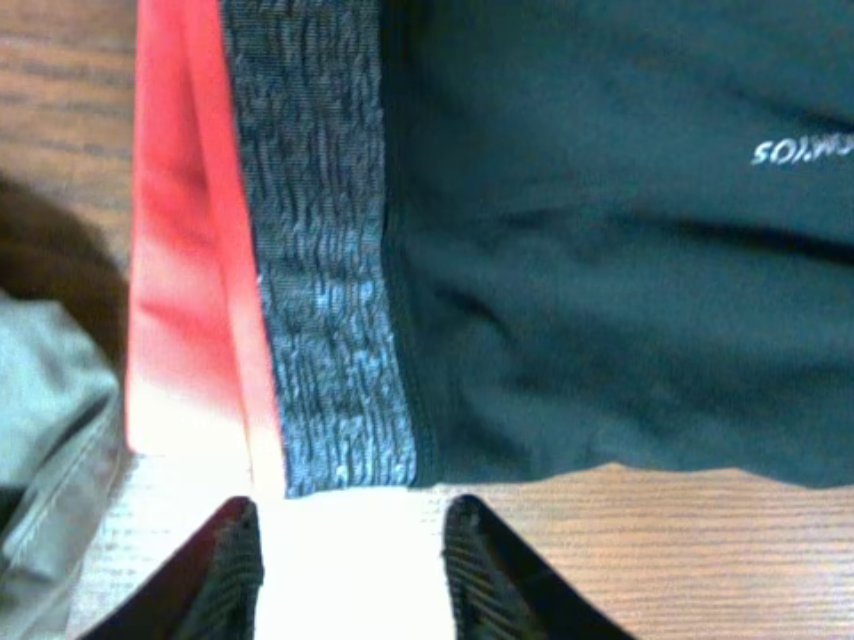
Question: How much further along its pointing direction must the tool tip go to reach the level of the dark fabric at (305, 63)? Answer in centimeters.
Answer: 8.1

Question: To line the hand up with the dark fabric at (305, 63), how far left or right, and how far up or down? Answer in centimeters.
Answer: 1.1 left and 6.7 up

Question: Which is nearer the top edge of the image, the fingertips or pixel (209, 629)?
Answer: the fingertips

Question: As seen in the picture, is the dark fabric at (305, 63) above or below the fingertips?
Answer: above

